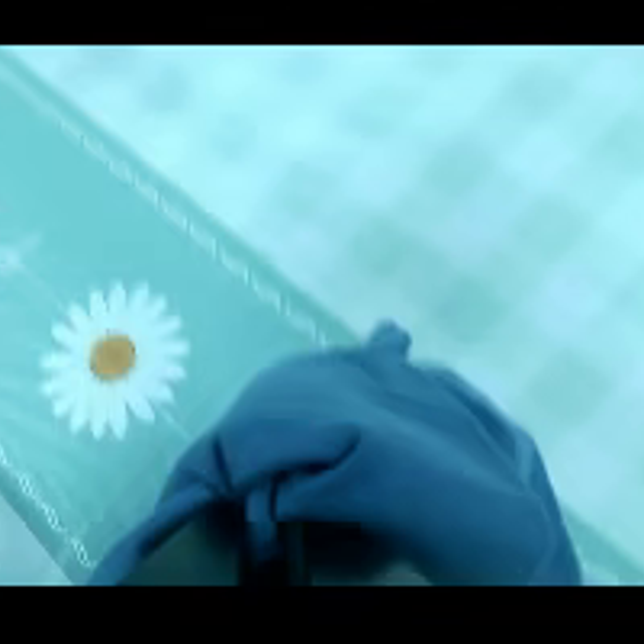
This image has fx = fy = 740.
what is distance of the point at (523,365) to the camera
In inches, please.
about 18.1 inches
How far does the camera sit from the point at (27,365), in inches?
about 21.8 inches
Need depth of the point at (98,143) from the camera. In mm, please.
about 600 millimetres
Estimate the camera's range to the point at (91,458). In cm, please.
about 51.7 centimetres
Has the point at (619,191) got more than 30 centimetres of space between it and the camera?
yep
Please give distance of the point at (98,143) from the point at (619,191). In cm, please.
about 39.2 centimetres
